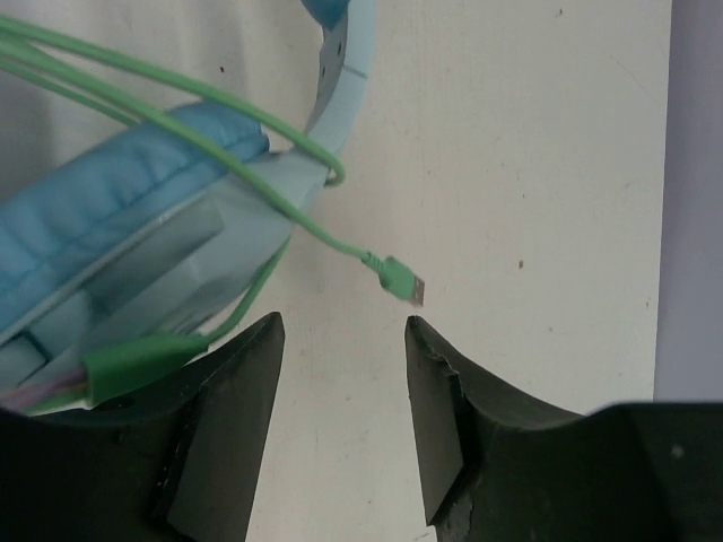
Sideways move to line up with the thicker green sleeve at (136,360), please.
left 45 millimetres

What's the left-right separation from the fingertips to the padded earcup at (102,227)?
left 50 millimetres

